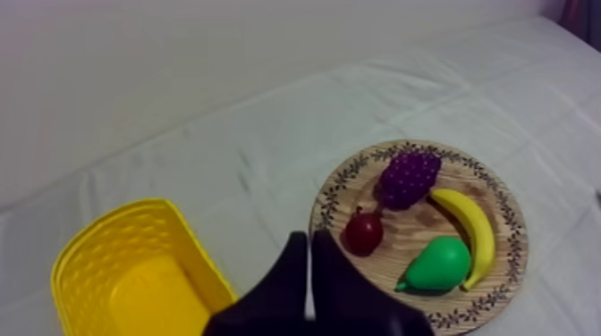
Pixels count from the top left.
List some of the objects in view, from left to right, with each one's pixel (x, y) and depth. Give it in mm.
1. yellow plastic basket: [139, 268], 447 mm
2. round wooden plate: [351, 185], 520 mm
3. red toy apple: [364, 231], 431 mm
4. purple toy grape bunch: [409, 178], 469 mm
5. green toy pear: [444, 262], 379 mm
6. yellow toy banana: [473, 219], 433 mm

